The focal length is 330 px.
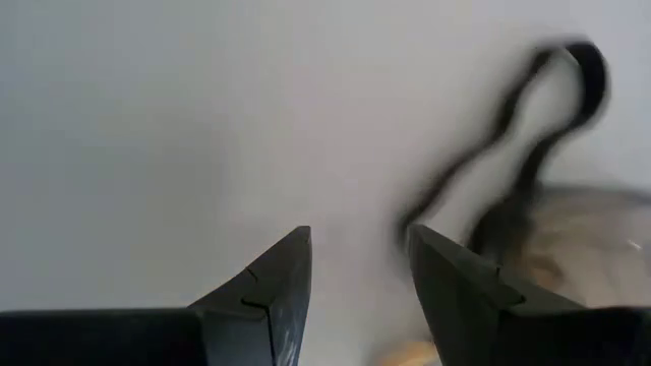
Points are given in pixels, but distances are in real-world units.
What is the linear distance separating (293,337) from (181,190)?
0.082 m

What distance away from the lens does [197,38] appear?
12.9 cm

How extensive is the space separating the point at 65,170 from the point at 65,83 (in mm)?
31

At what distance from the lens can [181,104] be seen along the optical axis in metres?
0.131

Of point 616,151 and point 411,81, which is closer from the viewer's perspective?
point 411,81

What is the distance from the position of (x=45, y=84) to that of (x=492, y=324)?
155 millimetres

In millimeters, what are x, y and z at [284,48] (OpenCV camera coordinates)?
(-20, -58, 140)

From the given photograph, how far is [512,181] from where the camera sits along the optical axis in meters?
0.190

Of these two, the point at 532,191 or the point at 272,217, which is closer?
the point at 272,217

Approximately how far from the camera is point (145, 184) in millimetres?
130

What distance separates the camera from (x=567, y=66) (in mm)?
192

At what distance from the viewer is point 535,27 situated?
0.181 m

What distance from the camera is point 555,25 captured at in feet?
0.606

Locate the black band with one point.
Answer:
(592, 85)

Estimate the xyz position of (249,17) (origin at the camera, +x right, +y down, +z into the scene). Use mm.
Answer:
(-33, -68, 134)

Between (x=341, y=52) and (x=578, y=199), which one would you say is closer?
(x=341, y=52)

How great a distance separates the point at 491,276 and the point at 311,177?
95mm

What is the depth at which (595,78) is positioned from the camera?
0.200 meters
